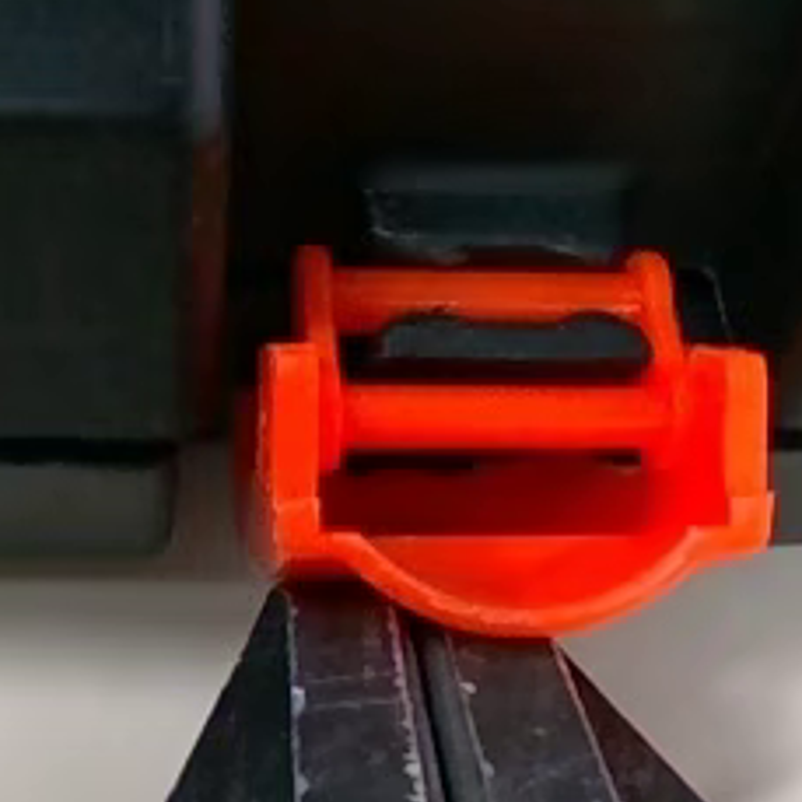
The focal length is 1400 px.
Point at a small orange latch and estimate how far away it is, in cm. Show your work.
Pixel: (502, 443)
Edges: (257, 442), (768, 448)
Span in the image = sqrt((768 - 257)^2 + (448 - 442)^2) = 511 px
Actual span ≈ 2.8 cm
Distance from the camera = focal length * actual span / span in the image = 1400 * 2.8 / 511 = 7.7 cm
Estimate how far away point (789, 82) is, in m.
0.072
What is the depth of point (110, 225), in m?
0.066
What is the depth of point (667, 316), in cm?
7.8
